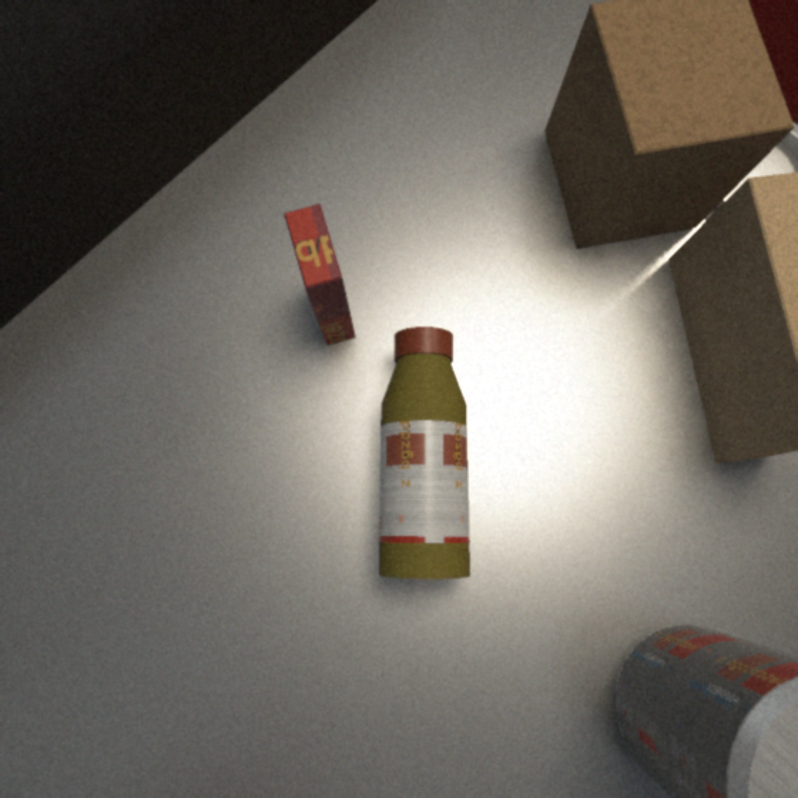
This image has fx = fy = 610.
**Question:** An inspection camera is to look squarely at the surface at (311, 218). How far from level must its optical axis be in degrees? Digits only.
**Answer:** 90

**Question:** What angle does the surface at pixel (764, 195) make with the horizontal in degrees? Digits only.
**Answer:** 1

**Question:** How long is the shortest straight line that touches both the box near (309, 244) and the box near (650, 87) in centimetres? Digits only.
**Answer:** 13

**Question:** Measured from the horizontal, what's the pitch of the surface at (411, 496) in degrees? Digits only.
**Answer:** 18

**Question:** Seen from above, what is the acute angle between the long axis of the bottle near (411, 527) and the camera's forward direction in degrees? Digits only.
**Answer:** 0

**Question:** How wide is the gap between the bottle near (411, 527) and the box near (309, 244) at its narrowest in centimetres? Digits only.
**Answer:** 2

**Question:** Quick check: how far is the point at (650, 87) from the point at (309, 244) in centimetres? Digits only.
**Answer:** 16

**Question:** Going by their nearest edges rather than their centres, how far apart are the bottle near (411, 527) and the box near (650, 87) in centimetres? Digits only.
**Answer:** 9

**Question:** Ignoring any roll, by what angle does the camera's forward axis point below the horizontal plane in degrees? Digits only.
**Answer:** 78

